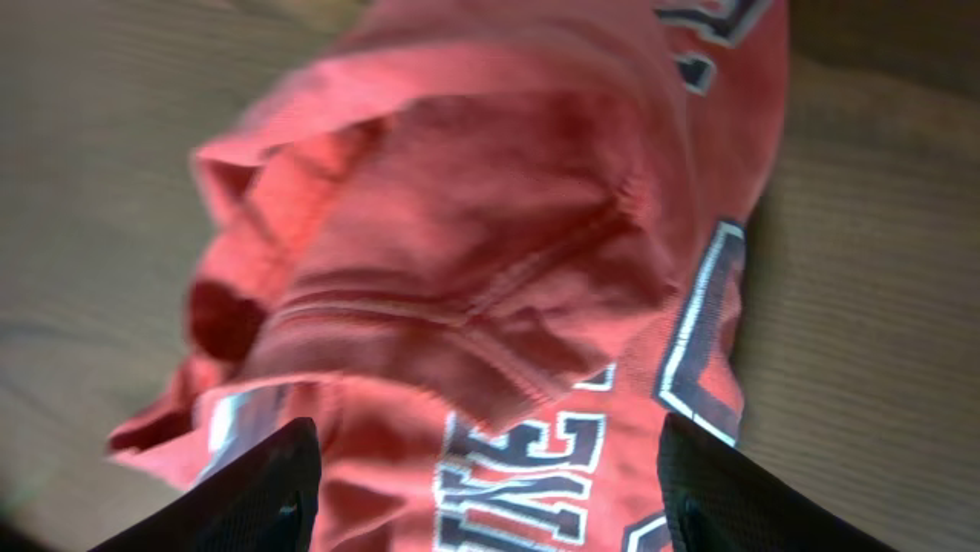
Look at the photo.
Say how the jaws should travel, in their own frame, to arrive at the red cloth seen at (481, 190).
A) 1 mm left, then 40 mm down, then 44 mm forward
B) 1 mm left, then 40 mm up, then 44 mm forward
B) 1 mm left, then 40 mm up, then 44 mm forward
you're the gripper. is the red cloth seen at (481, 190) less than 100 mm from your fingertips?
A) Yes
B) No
A) Yes
